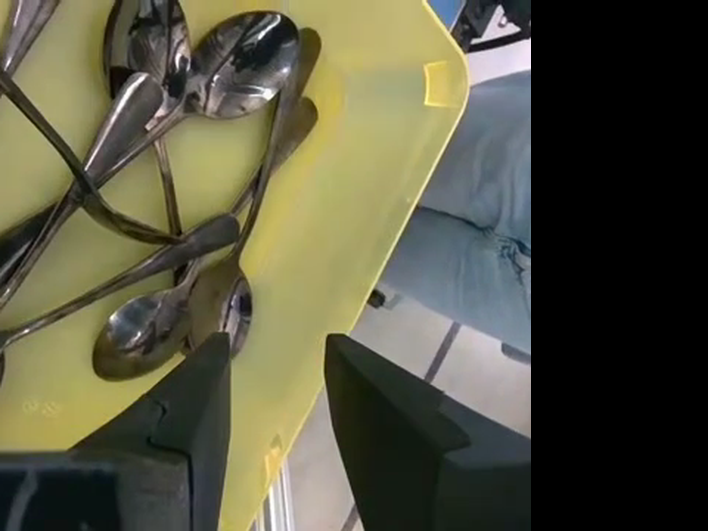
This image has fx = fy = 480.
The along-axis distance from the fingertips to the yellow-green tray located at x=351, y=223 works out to 13.7 centimeters.
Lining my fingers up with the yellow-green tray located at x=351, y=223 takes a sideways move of 4.7 centimeters to the right.
